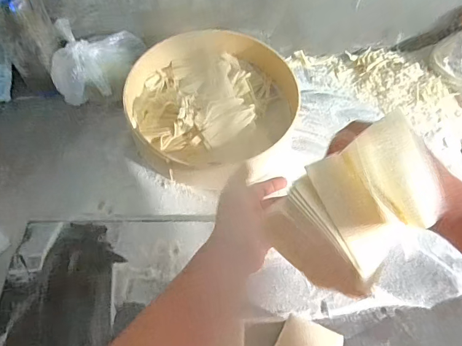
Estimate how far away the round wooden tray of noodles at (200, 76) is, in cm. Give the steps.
Edges: (123, 97), (299, 97)
True span ≈ 30.8 cm
Span in the image = 299 - 123 = 176 px
Focal length ≈ 370 px
Depth = focal length · true span / span in the image = 370 · 30.8 / 176 = 64.8 cm
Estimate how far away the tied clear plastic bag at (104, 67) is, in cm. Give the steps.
Edges: (52, 55), (141, 55)
True span ≈ 15.6 cm
Span in the image = 141 - 52 = 89 px
Depth = focal length · true span / span in the image = 370 · 15.6 / 89 = 64.9 cm
